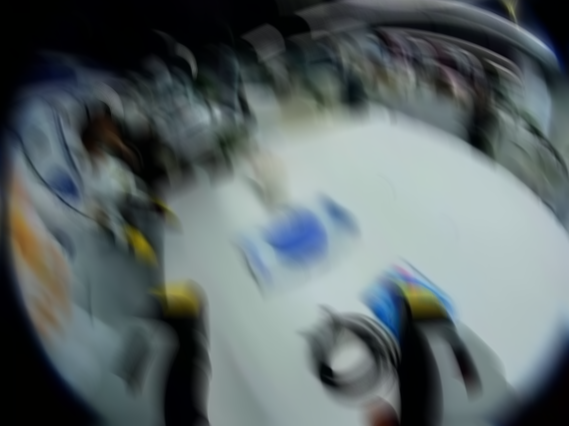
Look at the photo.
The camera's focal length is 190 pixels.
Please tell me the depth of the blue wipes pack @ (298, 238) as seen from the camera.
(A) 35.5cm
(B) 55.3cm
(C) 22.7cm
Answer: A
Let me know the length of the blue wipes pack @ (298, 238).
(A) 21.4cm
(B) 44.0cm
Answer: A
